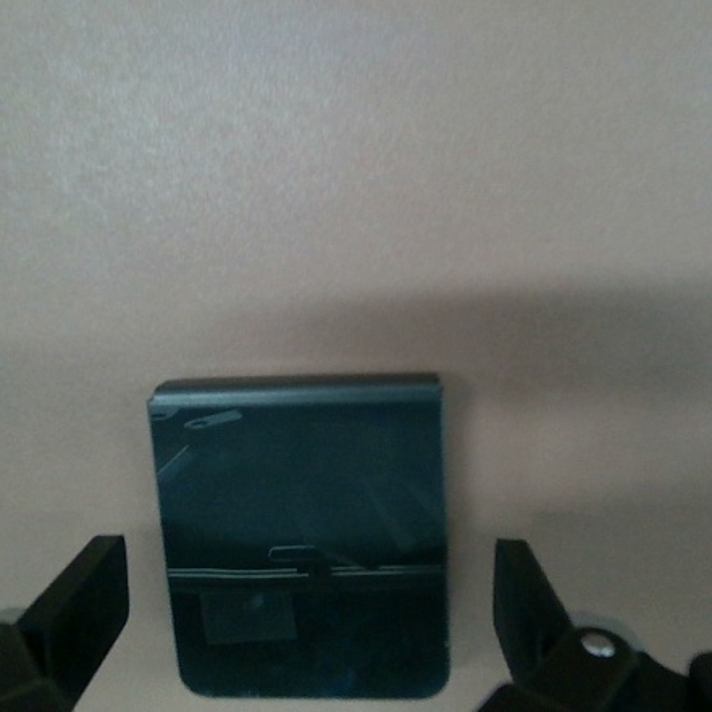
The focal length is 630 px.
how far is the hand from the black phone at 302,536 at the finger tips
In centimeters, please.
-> 1.0 cm
